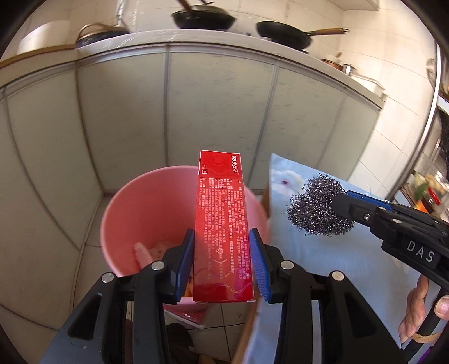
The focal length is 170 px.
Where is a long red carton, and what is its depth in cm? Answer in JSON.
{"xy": [222, 263], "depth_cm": 10.7}
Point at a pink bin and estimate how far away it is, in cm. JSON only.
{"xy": [153, 210], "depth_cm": 30.3}
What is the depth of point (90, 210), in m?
0.641
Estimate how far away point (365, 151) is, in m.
0.830
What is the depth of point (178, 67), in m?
0.471
